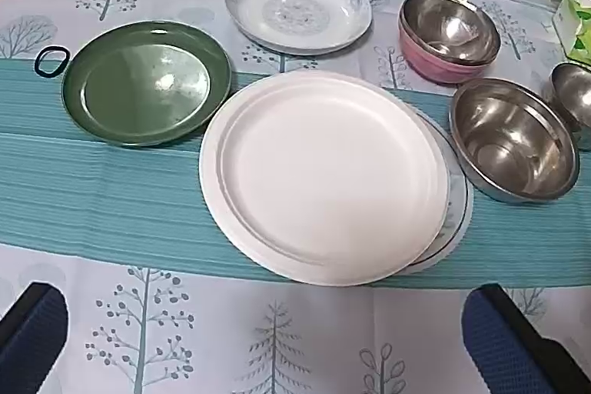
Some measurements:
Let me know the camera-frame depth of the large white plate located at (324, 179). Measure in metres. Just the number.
0.427
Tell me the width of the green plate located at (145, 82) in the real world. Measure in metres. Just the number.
0.172
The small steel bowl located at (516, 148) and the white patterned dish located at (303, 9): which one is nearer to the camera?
small steel bowl
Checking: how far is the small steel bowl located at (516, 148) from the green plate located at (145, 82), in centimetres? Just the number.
40.0
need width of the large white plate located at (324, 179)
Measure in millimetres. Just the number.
230
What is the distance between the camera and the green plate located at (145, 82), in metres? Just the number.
0.475
